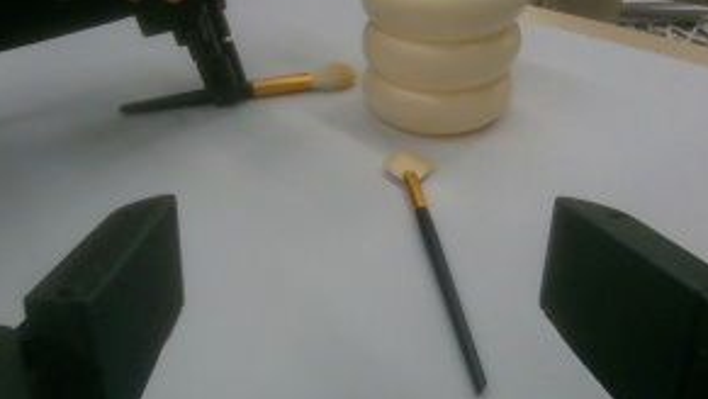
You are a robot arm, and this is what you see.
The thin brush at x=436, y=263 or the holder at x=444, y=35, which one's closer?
The thin brush.
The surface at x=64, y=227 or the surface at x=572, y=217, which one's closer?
The surface at x=572, y=217.
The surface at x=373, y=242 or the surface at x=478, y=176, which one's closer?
The surface at x=373, y=242.
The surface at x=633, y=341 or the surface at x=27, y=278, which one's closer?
The surface at x=633, y=341.
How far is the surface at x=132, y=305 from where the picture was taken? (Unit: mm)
73 millimetres.
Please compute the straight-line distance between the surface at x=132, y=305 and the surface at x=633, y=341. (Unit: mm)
74 millimetres.
